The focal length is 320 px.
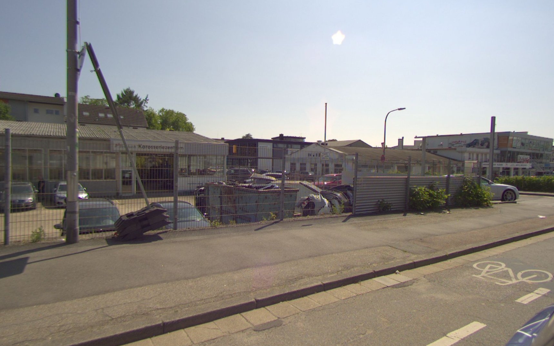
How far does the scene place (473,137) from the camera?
80.9 m

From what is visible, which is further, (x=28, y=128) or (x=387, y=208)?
(x=28, y=128)

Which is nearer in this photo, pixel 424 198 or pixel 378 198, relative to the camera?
pixel 378 198

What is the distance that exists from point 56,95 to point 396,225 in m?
70.0

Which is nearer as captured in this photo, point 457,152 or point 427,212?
point 427,212

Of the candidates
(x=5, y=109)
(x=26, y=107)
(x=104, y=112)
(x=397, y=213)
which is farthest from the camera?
(x=104, y=112)

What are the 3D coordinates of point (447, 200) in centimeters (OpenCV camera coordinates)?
(616, 97, 1174)

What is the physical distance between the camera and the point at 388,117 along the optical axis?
922 inches

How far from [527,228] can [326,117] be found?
45.2 ft

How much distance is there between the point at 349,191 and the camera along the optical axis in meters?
8.74

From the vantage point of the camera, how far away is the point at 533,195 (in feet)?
75.0

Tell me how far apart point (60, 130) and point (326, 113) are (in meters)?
22.4

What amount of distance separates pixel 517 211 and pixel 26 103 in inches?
2590

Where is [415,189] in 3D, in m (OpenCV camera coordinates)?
(4.51, 0.52, 10.54)

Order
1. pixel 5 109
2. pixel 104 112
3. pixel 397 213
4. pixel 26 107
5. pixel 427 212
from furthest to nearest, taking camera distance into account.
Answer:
pixel 104 112 → pixel 26 107 → pixel 5 109 → pixel 427 212 → pixel 397 213

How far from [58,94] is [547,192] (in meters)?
72.7

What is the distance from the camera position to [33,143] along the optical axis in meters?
23.4

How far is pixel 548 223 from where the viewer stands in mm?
9537

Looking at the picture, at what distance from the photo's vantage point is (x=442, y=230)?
25.1 ft

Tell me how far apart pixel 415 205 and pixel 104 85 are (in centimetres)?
929

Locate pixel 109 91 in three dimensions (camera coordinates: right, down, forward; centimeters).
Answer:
(-257, -120, 485)

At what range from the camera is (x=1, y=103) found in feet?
158

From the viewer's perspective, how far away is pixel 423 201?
10716 millimetres
